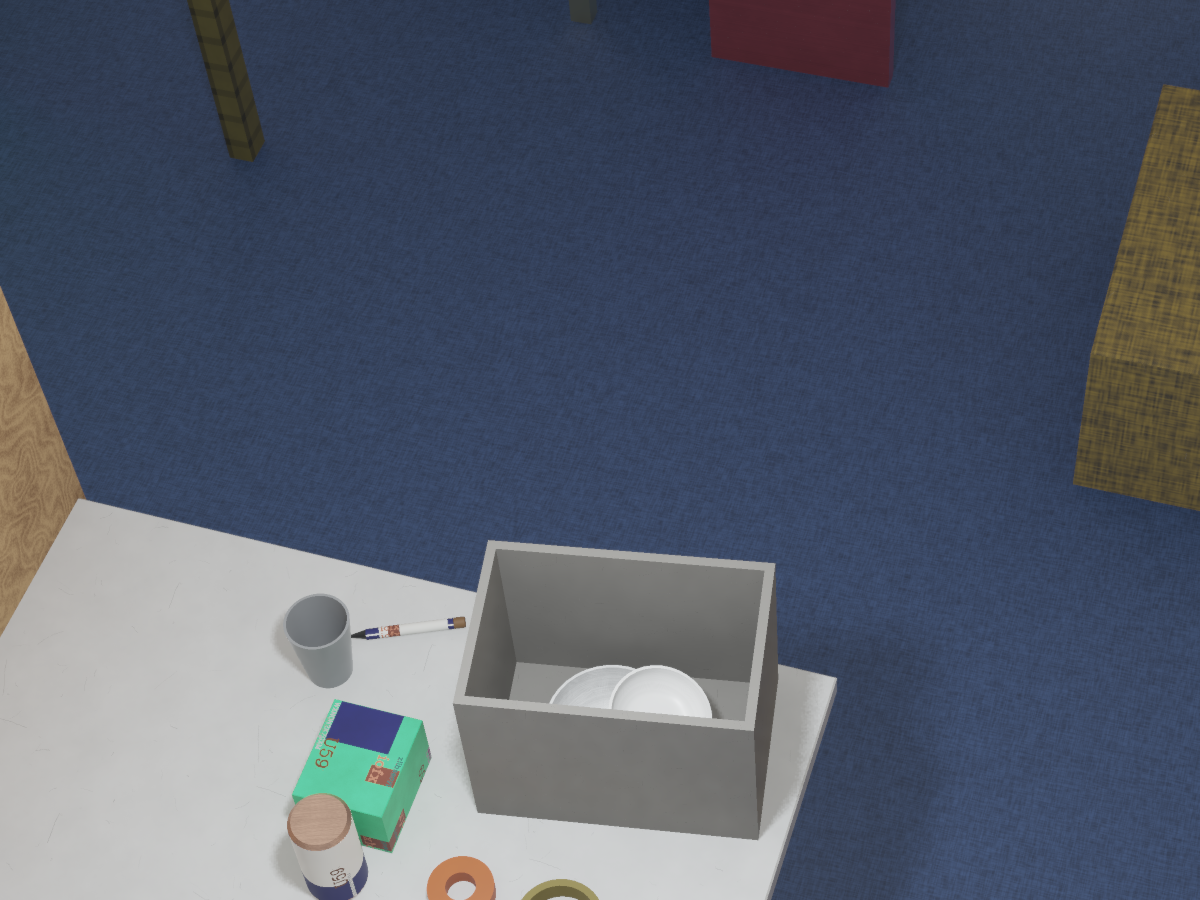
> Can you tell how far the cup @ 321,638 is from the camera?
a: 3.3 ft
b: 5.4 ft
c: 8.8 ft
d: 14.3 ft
c
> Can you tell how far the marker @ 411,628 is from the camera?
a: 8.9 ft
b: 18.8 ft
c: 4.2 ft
a
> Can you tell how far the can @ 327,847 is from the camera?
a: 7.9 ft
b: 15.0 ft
a
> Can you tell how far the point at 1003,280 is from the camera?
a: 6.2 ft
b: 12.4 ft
b
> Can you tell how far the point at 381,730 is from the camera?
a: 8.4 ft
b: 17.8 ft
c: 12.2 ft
a
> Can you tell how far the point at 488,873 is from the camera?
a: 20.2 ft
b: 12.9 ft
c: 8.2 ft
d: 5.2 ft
c
